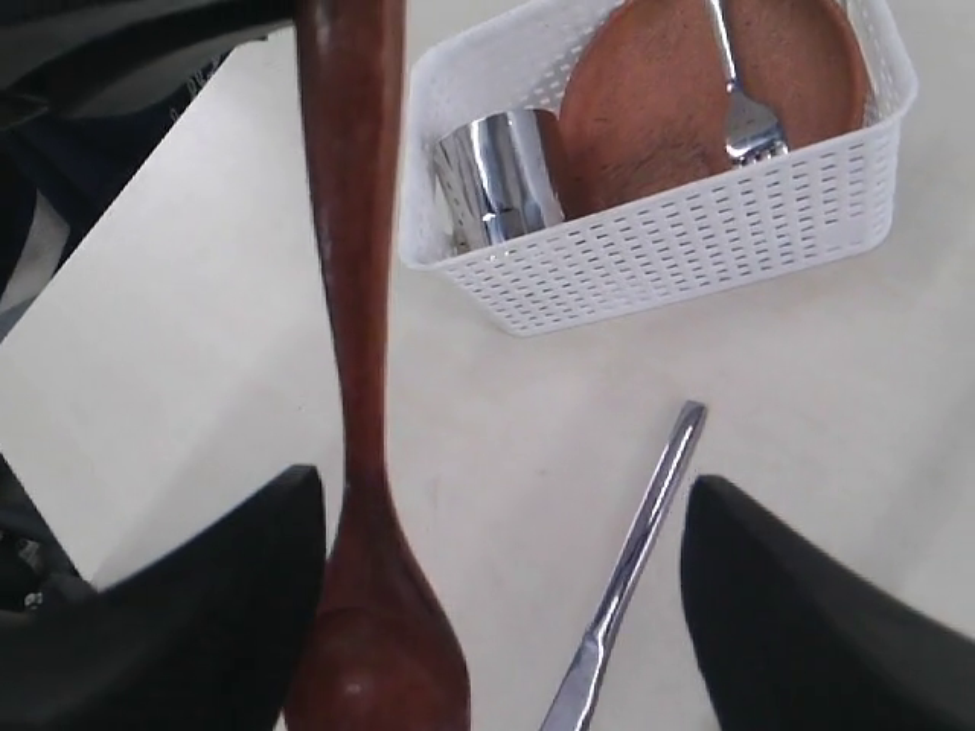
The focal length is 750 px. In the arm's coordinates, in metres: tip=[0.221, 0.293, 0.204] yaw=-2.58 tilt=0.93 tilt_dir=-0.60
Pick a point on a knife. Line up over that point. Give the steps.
Knife: at (623, 579)
Where the gripper would land: (744, 652)
Error right in the picture ~ -0.045 m
Error up in the picture ~ 0.030 m
Picture right, in the arm's axes = (cos(yaw), sin(yaw)) = (cos(-2.58), sin(-2.58)) = (-0.846, -0.533)
Picture up, in the arm's axes = (-sin(yaw), cos(yaw)) = (0.533, -0.846)
Move = error right * picture right + error up * picture up = -0.045 * (-0.846, -0.533) + 0.030 * (0.533, -0.846) = (0.054, -0.001) m
Target = tip + move = (0.221, 0.293) + (0.054, -0.001) = (0.275, 0.292) m
Distance to move = sqrt(0.054**2 + (-0.001)**2) = 0.054 m
Lined up already (within 0.02 m)? 0.054 >= 0.02, so no
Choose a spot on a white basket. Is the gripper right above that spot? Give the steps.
White basket: at (686, 244)
Where the gripper would land: (744, 652)
Error right in the picture ~ 0.007 m, ignoring height (the point only appears left of the landing spot because of the viewpoint)
Error up in the picture ~ 0.158 m
Picture right, in the arm's axes = (cos(yaw), sin(yaw)) = (cos(-2.58), sin(-2.58)) = (-0.846, -0.533)
Picture up, in the arm's axes = (-sin(yaw), cos(yaw)) = (0.533, -0.846)
Move = error right * picture right + error up * picture up = 0.007 * (-0.846, -0.533) + 0.158 * (0.533, -0.846) = (0.078, -0.137) m
Target = tip + move = (0.221, 0.293) + (0.078, -0.137) = (0.299, 0.156) m
Distance to move = sqrt(0.078**2 + (-0.137)**2) = 0.158 m
Lined up (within 0.02 m)? 0.158 >= 0.02, so no
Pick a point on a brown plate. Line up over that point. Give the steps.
Brown plate: at (655, 92)
Where the gripper would land: (744, 652)
Error right in the picture ~ 0.001 m
Error up in the picture ~ 0.257 m
Picture right, in the arm's axes = (cos(yaw), sin(yaw)) = (cos(-2.58), sin(-2.58)) = (-0.846, -0.533)
Picture up, in the arm's axes = (-sin(yaw), cos(yaw)) = (0.533, -0.846)
Move = error right * picture right + error up * picture up = 0.001 * (-0.846, -0.533) + 0.257 * (0.533, -0.846) = (0.136, -0.218) m
Target = tip + move = (0.221, 0.293) + (0.136, -0.218) = (0.357, 0.075) m
Distance to move = sqrt(0.136**2 + (-0.218)**2) = 0.257 m
Lined up already (within 0.02 m)? 0.257 >= 0.02, so no
